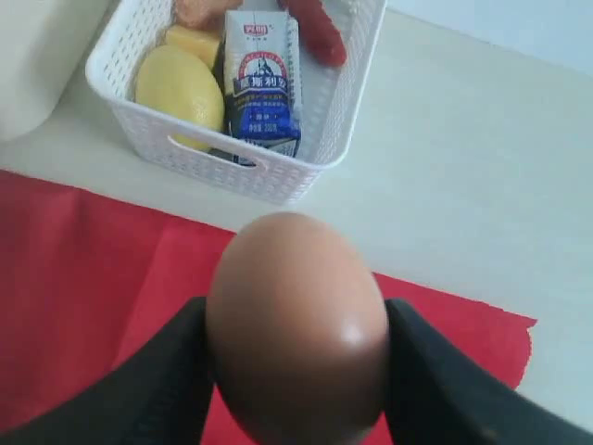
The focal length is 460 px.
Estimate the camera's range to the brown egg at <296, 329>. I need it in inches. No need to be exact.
4
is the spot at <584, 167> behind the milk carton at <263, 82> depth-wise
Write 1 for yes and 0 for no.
1
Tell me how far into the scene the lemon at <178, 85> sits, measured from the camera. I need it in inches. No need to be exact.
11
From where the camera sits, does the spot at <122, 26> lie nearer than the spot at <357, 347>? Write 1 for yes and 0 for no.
0
